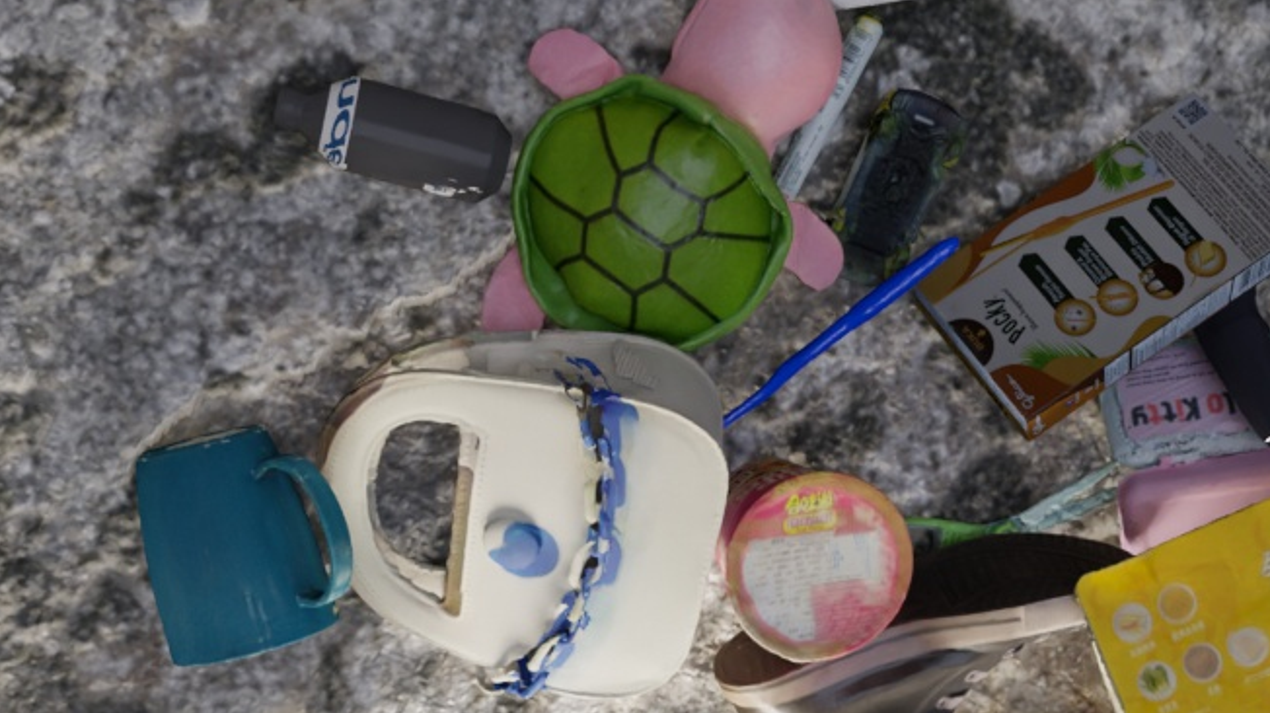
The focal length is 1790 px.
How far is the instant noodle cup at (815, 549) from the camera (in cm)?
93.5
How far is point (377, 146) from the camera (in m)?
0.84
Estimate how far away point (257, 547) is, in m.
0.83
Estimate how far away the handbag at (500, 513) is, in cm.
88.1
